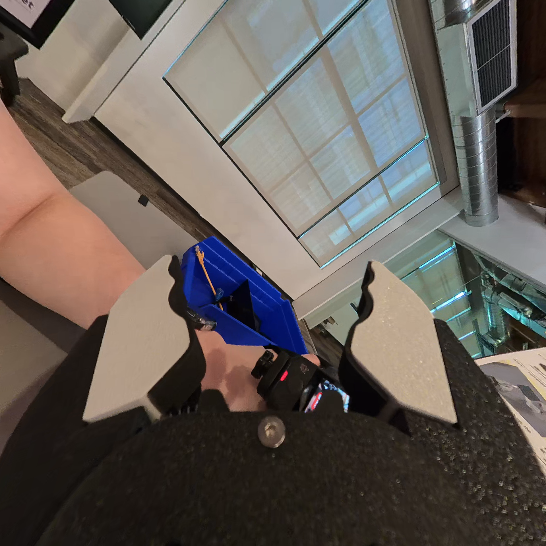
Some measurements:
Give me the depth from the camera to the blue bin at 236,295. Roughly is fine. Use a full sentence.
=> The blue bin at 236,295 lies at roughly 2 ft from the camera.
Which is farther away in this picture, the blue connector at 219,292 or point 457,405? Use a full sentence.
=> Of the blue connector at 219,292 and point 457,405, the more remote from the camera is the blue connector at 219,292.
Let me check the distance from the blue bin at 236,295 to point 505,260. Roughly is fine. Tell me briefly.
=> Straight-line distance, the blue bin at 236,295 to point 505,260: 11 ft.
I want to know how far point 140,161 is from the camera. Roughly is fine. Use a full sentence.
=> The depth of point 140,161 is 8 ft.
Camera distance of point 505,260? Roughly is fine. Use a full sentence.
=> Point 505,260 lies at roughly 8 ft from the camera.
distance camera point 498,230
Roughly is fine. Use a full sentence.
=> The image puts point 498,230 at a depth of 9 ft.
